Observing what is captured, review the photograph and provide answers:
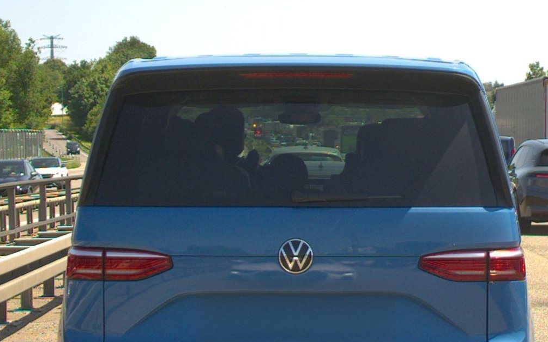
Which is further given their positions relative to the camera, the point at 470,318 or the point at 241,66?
the point at 241,66

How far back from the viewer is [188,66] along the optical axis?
7.62 meters

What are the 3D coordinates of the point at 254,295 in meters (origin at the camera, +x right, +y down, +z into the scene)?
(-0.07, 0.46, 6.97)

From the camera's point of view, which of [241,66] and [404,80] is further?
[241,66]

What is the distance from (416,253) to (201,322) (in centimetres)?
84

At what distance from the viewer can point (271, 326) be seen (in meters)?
6.99

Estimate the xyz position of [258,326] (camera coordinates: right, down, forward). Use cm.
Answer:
(-6, 58, 699)

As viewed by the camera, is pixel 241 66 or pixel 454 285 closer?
pixel 454 285

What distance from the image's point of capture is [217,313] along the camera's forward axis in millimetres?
7022

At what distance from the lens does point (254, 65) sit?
24.4 ft

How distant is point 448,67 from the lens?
771cm

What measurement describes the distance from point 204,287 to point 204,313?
0.36ft

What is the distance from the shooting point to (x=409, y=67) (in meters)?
7.72

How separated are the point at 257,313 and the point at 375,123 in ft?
2.77

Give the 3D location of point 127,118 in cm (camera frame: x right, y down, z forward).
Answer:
(-56, -20, 713)

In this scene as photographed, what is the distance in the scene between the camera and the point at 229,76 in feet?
22.9

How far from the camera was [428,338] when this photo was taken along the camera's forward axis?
23.0 feet

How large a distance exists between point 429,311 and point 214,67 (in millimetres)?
1432

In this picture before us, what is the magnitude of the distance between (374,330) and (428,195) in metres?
0.55

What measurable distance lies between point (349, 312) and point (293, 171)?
78cm

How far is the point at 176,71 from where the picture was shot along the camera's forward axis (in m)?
7.28
